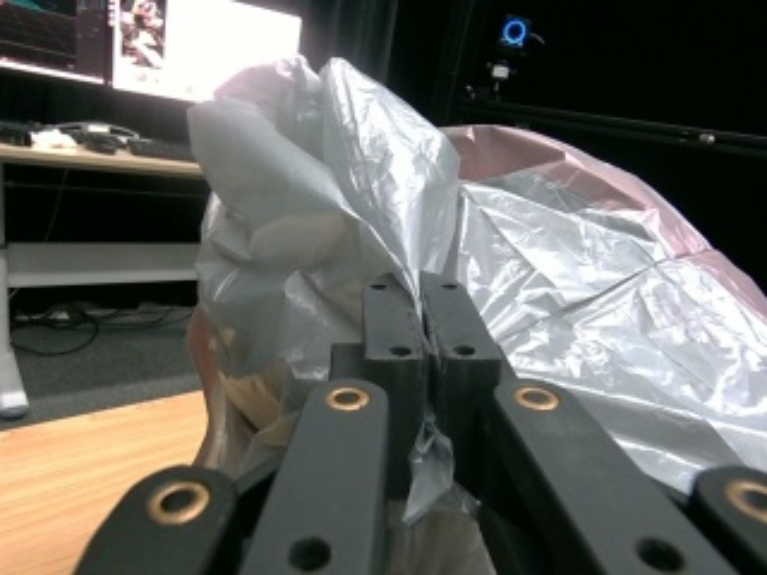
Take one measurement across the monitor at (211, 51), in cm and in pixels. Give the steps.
Physical size ≈ 57.4 cm
Opposite edges: (113, 51), (296, 51)
Apparent size = 296 - 113 = 183 px
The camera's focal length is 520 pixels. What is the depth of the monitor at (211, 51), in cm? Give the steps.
Depth = focal length * physical size / apparent size = 520 * 57.4 / 183 = 163.1 cm
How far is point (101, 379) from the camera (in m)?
1.658
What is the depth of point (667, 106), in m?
1.096
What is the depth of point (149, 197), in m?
1.908
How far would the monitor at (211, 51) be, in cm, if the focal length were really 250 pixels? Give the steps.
Depth = focal length * physical size / apparent size = 250 * 57.4 / 183 = 78.4 cm
